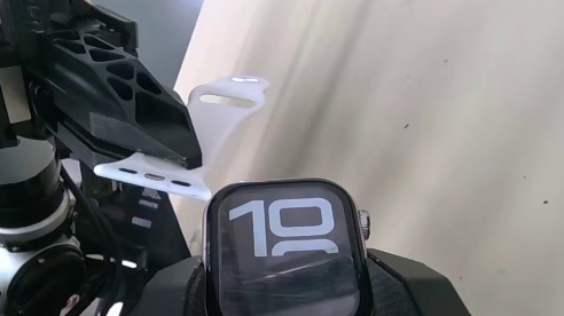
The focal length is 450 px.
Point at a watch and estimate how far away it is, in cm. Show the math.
Pixel: (288, 262)
Opposite edges: (207, 270), (366, 264)
Apparent span = √((366 − 207)² + (270 − 264)²) = 159 px
Actual span ≈ 3.3 cm
Distance from the camera = focal length × actual span ÷ apparent span = 450 × 3.3 ÷ 159 = 9.3 cm
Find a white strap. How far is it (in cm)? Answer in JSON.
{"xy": [157, 171], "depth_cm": 11.2}
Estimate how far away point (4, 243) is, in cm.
30.9
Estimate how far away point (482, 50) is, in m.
0.166
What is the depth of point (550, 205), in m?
0.129
